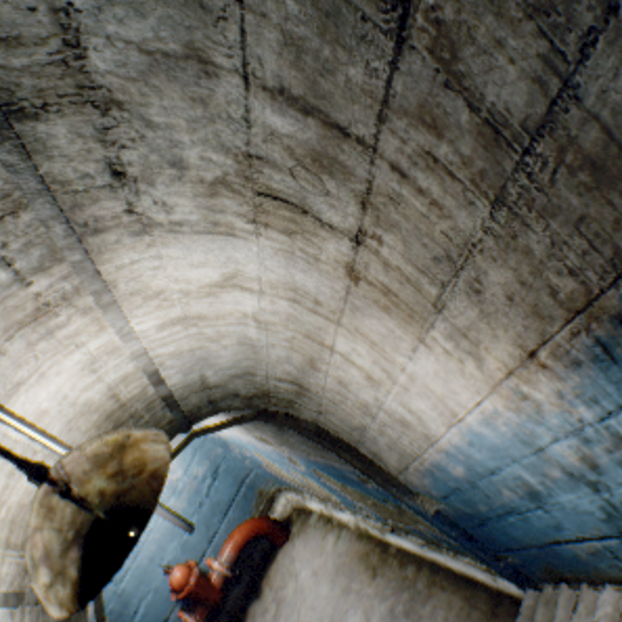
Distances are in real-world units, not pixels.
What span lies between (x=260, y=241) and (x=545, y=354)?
2.70ft

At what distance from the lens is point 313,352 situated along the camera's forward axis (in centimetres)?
278

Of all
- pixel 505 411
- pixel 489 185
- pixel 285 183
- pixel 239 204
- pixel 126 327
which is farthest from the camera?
pixel 505 411

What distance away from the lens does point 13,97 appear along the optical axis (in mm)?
1073

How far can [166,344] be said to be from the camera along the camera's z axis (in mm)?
2443

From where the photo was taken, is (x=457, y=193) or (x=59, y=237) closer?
(x=457, y=193)

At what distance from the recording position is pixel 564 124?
107 cm

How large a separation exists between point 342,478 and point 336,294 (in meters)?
3.46

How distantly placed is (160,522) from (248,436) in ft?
5.60

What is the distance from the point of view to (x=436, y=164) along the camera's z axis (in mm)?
1324

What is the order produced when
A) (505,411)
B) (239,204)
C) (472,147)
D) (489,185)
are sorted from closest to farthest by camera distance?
1. (472,147)
2. (489,185)
3. (239,204)
4. (505,411)

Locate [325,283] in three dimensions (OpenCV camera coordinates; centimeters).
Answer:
(4, -10, 209)

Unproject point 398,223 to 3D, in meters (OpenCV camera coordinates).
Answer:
(0.21, -0.22, 1.59)

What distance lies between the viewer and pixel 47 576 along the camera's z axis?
5.45 feet

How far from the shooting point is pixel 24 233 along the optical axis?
1403mm

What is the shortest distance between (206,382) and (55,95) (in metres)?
2.10

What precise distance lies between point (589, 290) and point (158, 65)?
1.01m

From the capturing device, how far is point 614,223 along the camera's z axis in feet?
4.05

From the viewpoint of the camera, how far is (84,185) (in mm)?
1386

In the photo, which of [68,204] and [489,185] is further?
[68,204]

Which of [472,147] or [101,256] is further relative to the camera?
[101,256]

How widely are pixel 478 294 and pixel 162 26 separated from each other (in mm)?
1047

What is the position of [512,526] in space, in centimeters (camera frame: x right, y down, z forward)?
(106, 109, 383)
